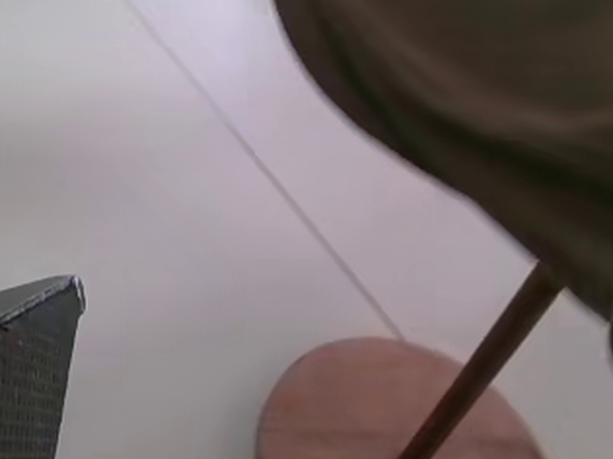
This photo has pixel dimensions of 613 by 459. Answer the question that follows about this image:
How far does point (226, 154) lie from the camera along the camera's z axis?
495 mm

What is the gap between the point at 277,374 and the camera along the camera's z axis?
38.5cm

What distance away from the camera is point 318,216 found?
1.563 ft

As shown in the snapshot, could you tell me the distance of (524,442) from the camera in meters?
0.382

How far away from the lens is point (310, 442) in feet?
1.145

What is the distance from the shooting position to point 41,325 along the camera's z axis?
0.279ft

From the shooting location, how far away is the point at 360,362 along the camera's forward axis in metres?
0.392
